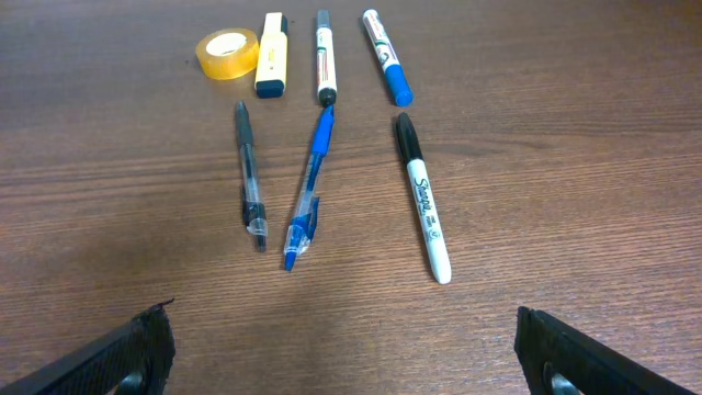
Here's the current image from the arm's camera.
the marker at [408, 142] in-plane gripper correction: Right 4.3 cm, up 0.0 cm.
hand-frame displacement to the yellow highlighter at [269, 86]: Left 6.8 cm, up 3.1 cm, forward 23.8 cm.
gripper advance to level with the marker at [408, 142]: 17.8 cm.
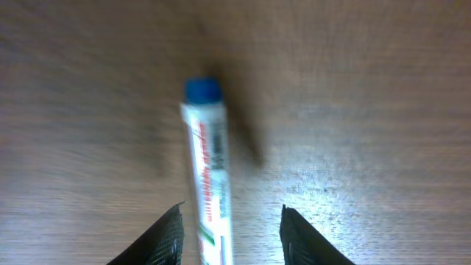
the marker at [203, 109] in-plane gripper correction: Left 1.1 cm, up 4.2 cm.
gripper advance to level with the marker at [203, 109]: 1.2 cm.
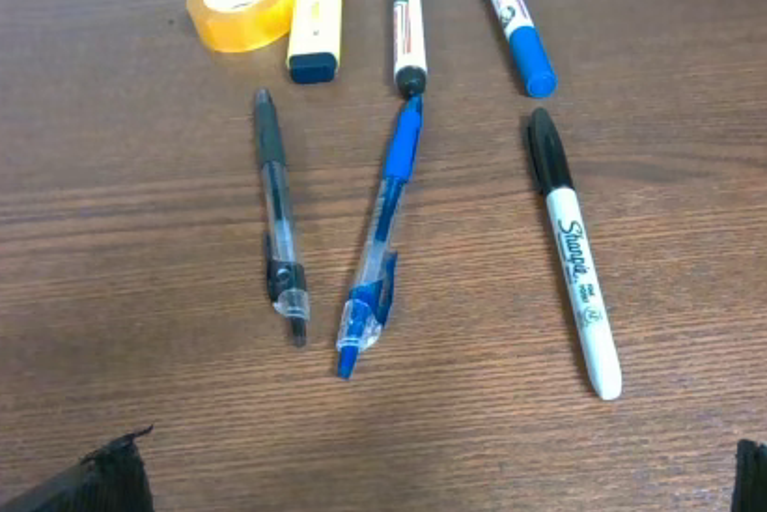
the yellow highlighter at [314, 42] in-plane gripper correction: Left 6.9 cm, up 4.1 cm.
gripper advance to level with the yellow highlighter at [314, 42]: 24.8 cm.
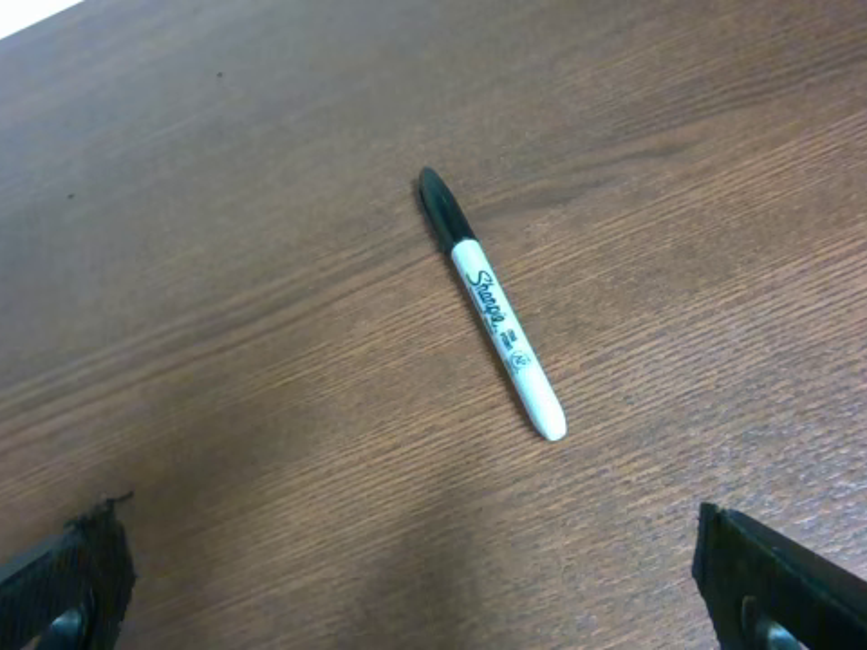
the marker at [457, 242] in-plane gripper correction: Right 1.4 cm, up 0.3 cm.
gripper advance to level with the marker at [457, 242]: 15.6 cm.
